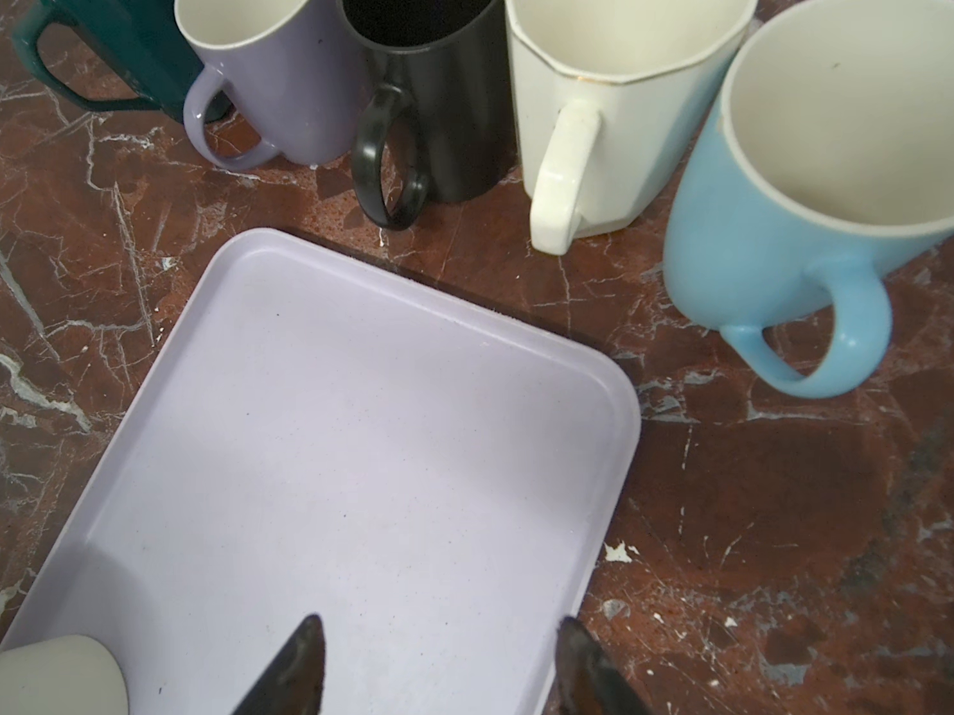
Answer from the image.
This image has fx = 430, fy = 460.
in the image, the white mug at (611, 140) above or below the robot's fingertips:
above
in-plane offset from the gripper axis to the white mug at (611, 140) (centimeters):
right: 6.4 / up: 9.3
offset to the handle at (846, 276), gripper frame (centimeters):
right: 12.1 / up: 5.8 / forward: 6.7
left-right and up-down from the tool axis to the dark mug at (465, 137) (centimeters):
right: 1.3 / up: 9.6
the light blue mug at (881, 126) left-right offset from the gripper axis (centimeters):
right: 15.6
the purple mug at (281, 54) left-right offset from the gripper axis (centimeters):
left: 8.2
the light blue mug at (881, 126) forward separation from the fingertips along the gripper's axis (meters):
0.114
